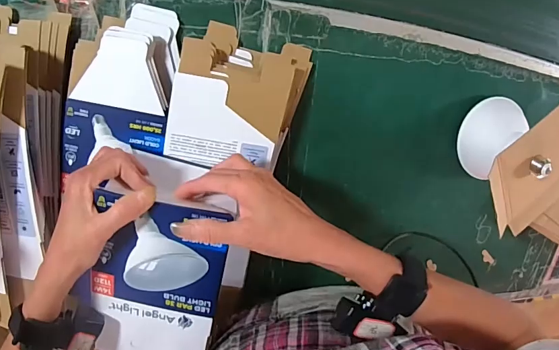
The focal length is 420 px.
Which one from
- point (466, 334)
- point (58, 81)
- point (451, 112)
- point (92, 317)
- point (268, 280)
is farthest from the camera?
point (268, 280)

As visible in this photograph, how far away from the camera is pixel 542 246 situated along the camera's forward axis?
0.611 m

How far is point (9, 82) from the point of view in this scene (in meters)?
0.343

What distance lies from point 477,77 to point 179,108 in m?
0.373

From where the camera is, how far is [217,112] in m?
0.430

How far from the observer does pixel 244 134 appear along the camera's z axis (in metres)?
0.444

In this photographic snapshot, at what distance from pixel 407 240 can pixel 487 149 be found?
0.555ft

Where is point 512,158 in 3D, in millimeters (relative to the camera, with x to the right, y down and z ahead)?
(257, -16, 406)

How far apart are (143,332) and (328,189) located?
284mm

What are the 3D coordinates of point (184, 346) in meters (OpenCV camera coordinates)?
(-0.097, 0.175, 0.390)

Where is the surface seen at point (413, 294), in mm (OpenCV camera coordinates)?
(113, 103, 329)

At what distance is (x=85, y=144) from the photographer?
16.83 inches

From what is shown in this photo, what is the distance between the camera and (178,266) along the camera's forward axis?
0.357 m

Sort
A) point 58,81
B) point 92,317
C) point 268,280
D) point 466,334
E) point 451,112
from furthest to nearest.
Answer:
point 268,280 → point 451,112 → point 58,81 → point 92,317 → point 466,334

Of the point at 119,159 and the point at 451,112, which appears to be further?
the point at 451,112

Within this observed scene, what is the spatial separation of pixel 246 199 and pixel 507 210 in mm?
316

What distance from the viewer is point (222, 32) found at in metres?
0.432

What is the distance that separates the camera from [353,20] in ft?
1.457

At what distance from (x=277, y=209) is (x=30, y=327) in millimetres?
241

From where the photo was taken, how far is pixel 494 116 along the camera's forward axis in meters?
0.499

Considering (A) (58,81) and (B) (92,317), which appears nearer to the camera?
(B) (92,317)

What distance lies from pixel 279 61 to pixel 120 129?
0.187 meters

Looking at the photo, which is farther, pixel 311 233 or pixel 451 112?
pixel 451 112
